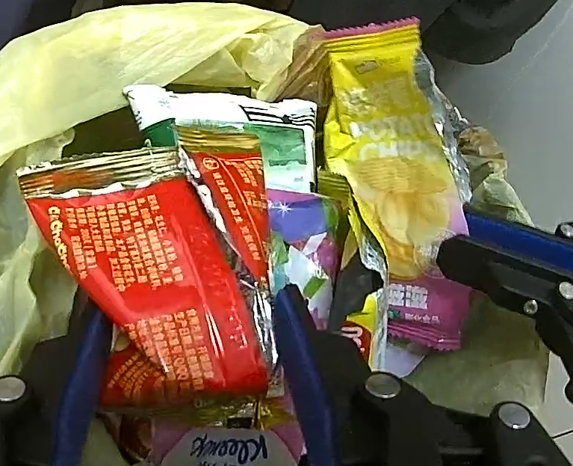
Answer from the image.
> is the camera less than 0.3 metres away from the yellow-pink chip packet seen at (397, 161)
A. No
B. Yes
B
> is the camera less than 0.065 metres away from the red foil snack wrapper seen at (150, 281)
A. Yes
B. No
B
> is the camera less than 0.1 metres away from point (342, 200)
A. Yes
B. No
B
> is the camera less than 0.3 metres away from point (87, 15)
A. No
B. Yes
B
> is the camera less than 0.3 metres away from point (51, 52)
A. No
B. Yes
B
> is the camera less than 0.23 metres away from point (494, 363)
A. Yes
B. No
A
